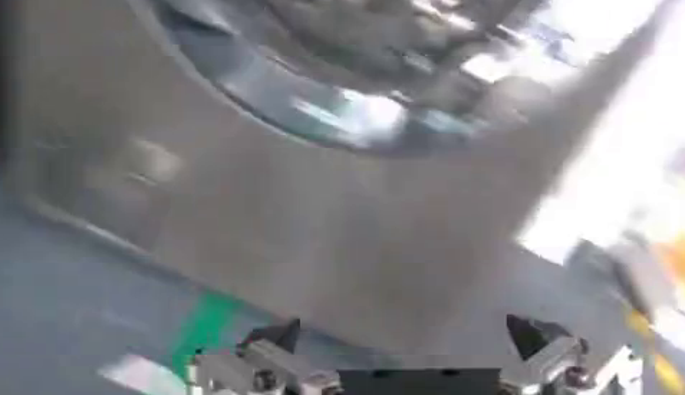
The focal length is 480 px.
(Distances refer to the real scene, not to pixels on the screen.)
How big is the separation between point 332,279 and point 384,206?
0.145 meters

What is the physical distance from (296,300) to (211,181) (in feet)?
0.714

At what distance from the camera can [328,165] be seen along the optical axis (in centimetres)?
61.2

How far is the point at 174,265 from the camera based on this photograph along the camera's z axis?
718mm

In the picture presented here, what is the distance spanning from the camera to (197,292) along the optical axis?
2.329ft

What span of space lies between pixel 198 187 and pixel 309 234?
6.31 inches

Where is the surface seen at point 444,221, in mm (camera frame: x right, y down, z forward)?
(137, 33, 628)

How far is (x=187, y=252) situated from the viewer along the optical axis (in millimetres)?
706

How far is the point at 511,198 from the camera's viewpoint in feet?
1.975

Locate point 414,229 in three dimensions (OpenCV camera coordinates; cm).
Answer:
(9.8, 4.3, 63.8)

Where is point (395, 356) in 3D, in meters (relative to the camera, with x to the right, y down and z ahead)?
(0.087, 0.259, 0.760)

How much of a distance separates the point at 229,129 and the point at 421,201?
261mm

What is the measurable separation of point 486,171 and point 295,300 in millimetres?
343

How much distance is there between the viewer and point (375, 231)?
2.126ft

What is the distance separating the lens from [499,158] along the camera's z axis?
22.82 inches

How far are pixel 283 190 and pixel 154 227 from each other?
0.670ft

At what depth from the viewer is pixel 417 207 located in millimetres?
622

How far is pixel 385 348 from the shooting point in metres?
0.753
